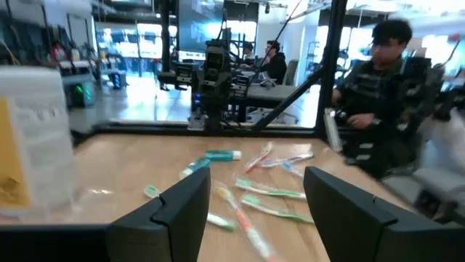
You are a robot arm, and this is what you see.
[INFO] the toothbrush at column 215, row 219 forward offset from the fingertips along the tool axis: 7.8 in.
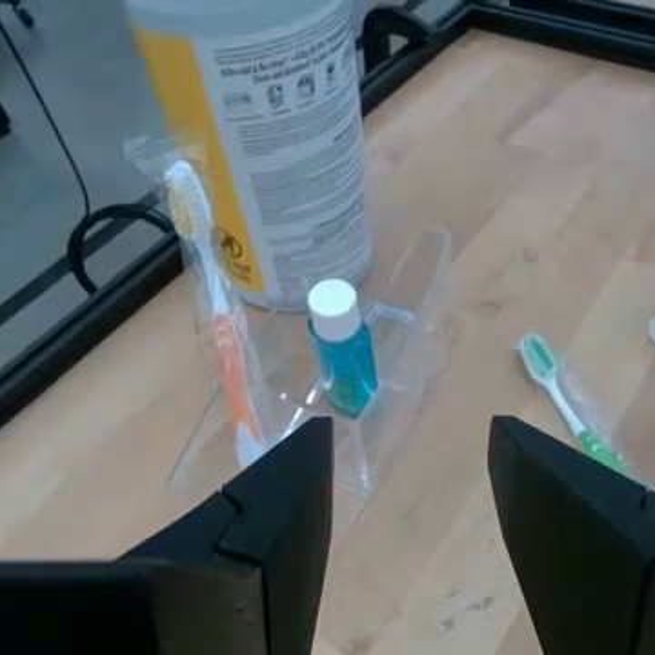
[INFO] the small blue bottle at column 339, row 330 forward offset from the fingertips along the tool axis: 6.4 in.
